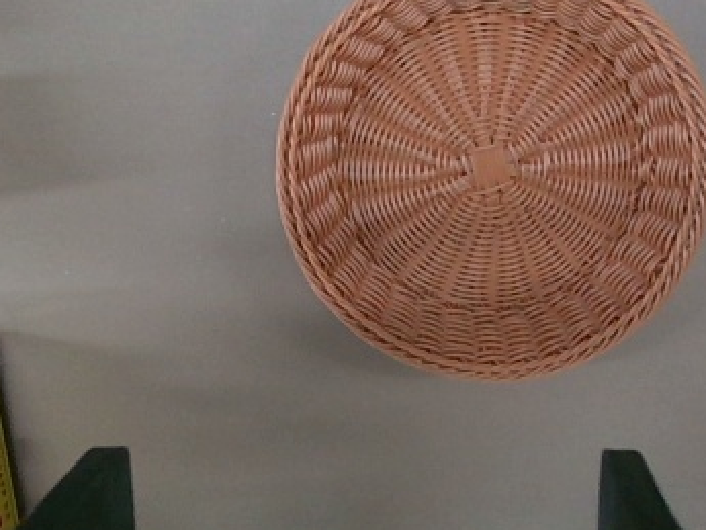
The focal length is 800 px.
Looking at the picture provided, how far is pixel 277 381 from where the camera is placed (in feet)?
2.101

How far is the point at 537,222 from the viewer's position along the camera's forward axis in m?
0.570

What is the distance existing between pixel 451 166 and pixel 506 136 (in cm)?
4.5

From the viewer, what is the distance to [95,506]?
14.1 centimetres

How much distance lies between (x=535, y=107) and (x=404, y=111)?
93 mm

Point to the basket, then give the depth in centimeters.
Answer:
[496,158], 56.0 centimeters

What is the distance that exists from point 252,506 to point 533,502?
0.228 m

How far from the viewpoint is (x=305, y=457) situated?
655 millimetres

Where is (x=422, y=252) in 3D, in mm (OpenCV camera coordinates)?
(52, -10, 585)

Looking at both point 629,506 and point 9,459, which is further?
point 9,459

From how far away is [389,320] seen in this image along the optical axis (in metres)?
0.574

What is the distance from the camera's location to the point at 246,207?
23.83 inches

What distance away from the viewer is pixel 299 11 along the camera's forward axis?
561 millimetres

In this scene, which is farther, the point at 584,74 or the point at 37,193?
the point at 37,193

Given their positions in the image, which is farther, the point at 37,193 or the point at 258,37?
the point at 37,193

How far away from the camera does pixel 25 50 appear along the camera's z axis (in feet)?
1.945

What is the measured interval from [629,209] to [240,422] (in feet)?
1.131

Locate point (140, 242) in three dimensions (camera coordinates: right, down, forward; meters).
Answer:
(-0.160, -0.018, 0.622)
